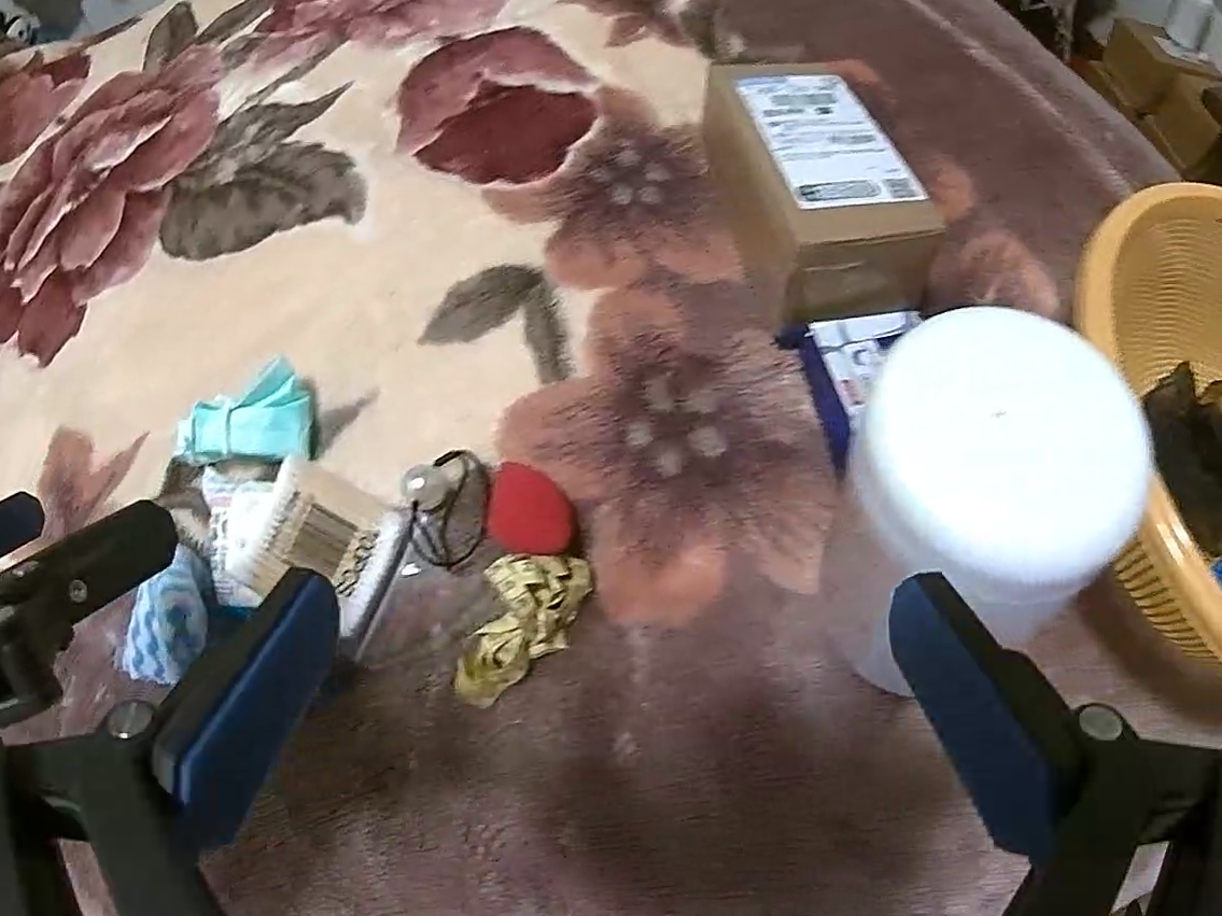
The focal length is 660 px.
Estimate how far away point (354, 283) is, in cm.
42.0
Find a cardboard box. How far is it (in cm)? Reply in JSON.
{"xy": [820, 168], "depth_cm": 32.7}
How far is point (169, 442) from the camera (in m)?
0.39
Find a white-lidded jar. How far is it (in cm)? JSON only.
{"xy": [1003, 459], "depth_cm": 16.1}
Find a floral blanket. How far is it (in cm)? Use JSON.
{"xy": [207, 276], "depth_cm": 47.9}
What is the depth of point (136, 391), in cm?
43.4
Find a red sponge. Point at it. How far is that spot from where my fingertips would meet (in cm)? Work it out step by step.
Where the fingertips would meet: at (610, 583), depth ≈ 12.9 cm
Red sponge: at (527, 518), depth ≈ 30.0 cm
Forward = object depth - fingertip depth = 30.0 - 12.9 = 17.1 cm
Right of the fingertips ≈ -3.7 cm
Down from the fingertips ≈ 1.7 cm
Distance = √(forward² + right² + down²) = √(17.1² + (-3.7)² + 1.7²) = 17.6 cm
